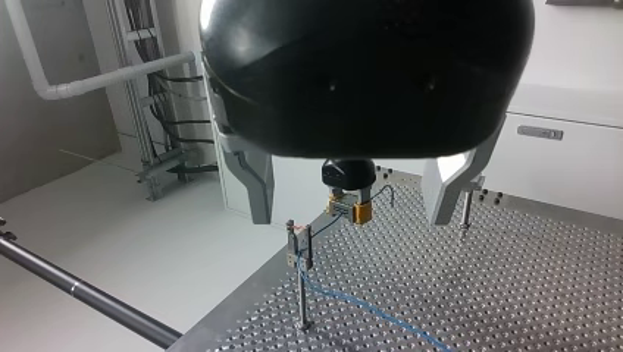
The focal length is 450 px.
Of the clip at column 299, row 245 and the held connector at column 351, row 210, which is a longer way from the camera?

the held connector

is the camera less than 12 ft away from the surface at column 31, row 219
(Y/N)

Y

Distance of the held connector at column 351, row 210 relative to the surface at column 232, row 178?

5.0 ft

